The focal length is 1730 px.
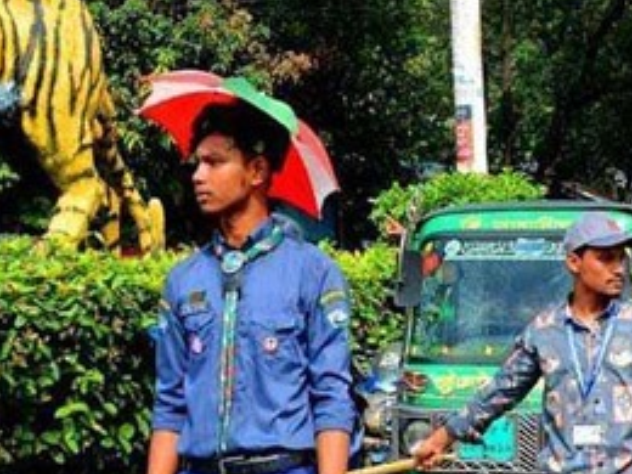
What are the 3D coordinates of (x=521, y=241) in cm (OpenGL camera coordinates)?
(95, -2, -796)

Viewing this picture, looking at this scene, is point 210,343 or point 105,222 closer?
point 210,343

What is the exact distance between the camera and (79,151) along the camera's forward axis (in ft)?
42.4

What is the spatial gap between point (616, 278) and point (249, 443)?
2.17 meters

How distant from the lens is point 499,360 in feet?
25.7

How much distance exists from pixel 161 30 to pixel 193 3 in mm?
621

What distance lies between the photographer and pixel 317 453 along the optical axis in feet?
14.3

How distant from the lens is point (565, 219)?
7.94 metres

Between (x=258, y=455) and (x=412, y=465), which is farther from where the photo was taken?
(x=412, y=465)

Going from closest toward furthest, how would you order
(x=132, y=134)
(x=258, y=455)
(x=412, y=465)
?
(x=258, y=455)
(x=412, y=465)
(x=132, y=134)

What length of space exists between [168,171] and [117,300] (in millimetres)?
11419

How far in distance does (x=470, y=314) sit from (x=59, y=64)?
18.4 ft

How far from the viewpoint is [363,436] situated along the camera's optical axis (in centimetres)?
868

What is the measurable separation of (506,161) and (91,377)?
67.1ft

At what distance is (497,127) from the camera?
28.5 meters

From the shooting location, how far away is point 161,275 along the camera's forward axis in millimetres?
9792

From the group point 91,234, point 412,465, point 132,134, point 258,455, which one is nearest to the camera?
point 258,455

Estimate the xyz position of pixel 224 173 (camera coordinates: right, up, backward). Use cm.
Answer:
(-23, 16, -441)

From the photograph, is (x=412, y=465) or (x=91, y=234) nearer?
(x=412, y=465)

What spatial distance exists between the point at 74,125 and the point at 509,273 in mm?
5653

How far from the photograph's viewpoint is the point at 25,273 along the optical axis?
8.80 metres

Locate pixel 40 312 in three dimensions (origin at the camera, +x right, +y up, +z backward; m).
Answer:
(-1.38, -0.38, -8.81)

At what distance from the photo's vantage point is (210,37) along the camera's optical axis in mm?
19665
